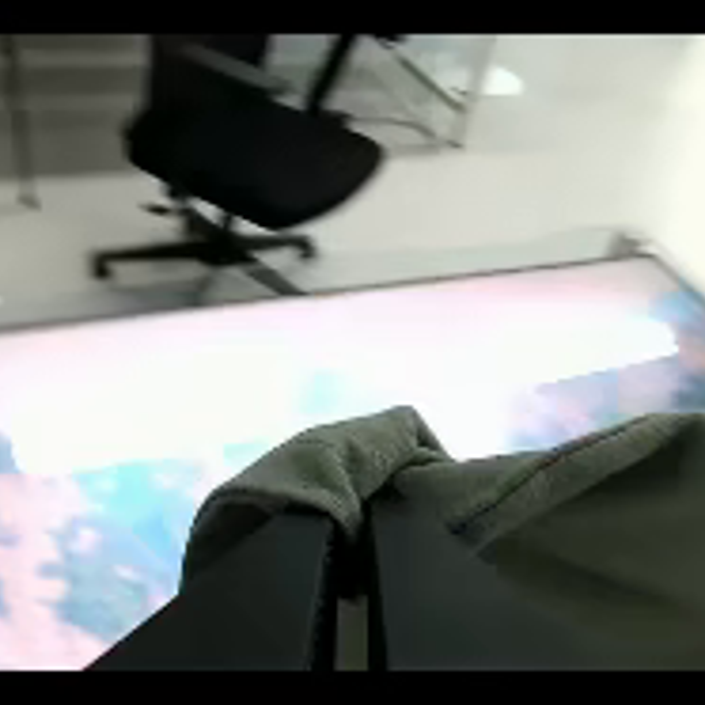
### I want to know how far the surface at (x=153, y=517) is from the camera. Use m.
0.842 m

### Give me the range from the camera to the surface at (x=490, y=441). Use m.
1.021 m

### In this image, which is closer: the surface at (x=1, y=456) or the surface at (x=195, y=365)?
The surface at (x=1, y=456)

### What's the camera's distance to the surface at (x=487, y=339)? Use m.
1.176 m

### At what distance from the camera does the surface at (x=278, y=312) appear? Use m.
1.135 m

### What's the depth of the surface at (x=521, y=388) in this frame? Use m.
1.106 m

